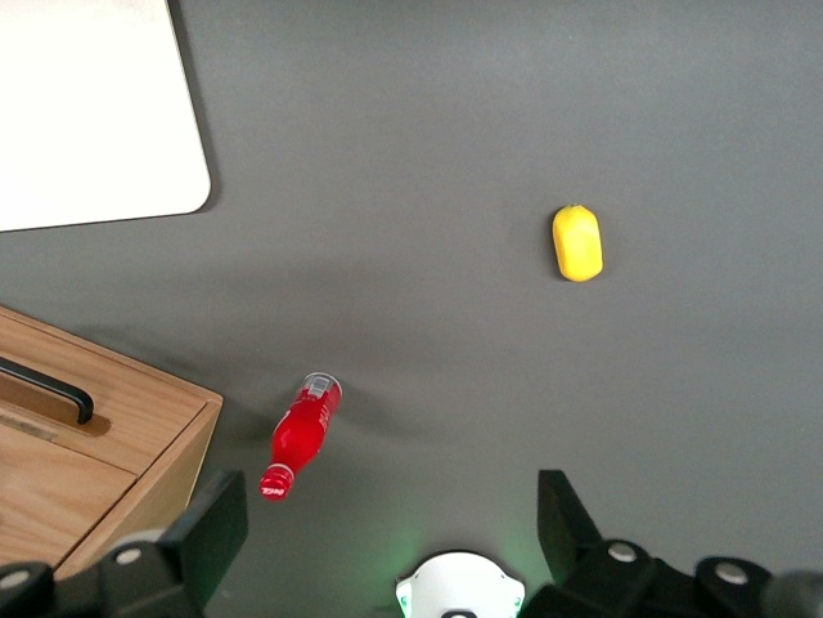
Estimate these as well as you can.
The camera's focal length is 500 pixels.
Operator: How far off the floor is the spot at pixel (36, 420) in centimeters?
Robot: 15.1
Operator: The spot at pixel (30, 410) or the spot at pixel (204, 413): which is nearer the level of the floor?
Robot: spot at pixel (204, 413)
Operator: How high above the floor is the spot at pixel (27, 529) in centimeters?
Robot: 25.8
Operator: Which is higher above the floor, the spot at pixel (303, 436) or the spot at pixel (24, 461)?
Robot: spot at pixel (24, 461)
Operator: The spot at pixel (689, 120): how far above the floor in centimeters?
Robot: 0.0
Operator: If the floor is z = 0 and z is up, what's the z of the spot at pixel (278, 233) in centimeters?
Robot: 0.0
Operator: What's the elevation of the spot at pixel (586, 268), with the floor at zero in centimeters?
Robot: 4.4
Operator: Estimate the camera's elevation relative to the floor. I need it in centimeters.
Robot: 54.7
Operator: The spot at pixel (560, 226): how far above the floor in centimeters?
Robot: 3.4
